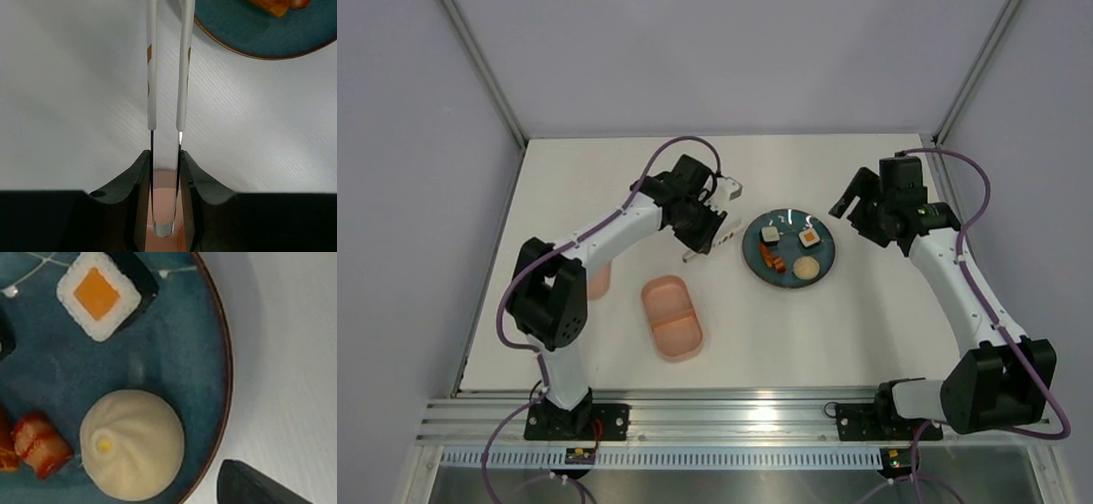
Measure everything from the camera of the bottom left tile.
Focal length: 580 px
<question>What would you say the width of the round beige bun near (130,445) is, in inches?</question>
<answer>roughly 2.2 in</answer>
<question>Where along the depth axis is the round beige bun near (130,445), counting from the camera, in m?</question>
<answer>Close to 0.289 m.</answer>
